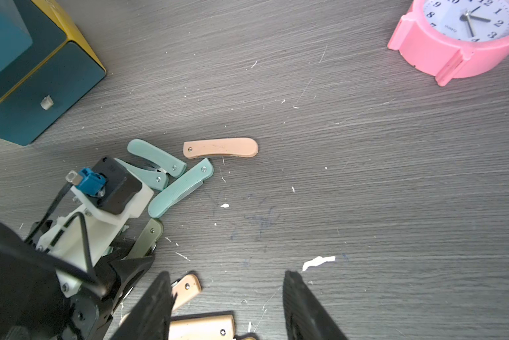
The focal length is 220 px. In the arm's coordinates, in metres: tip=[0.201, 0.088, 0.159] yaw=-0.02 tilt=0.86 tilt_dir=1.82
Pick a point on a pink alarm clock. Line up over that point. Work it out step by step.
Pink alarm clock: at (477, 9)
Spot straight below the gripper: (276, 259)
Error right in the image ≈ 0.214 m
Error up in the image ≈ 0.220 m
Image right, in the arm's axes = (cos(yaw), sin(yaw)) = (cos(-0.02), sin(-0.02)) = (1.000, -0.020)
Image up, in the arm's axes = (-sin(yaw), cos(yaw)) = (0.020, 1.000)
Move = error right × image right + error up × image up = 0.214 × (1.000, -0.020) + 0.220 × (0.020, 1.000) = (0.218, 0.216) m
New position = tip + move = (0.201, 0.088) + (0.218, 0.216) = (0.419, 0.304) m
Distance to move = √(0.218² + 0.216²) = 0.307 m
Already lined up (within 0.02 m)? 0.307 ≥ 0.02, so no
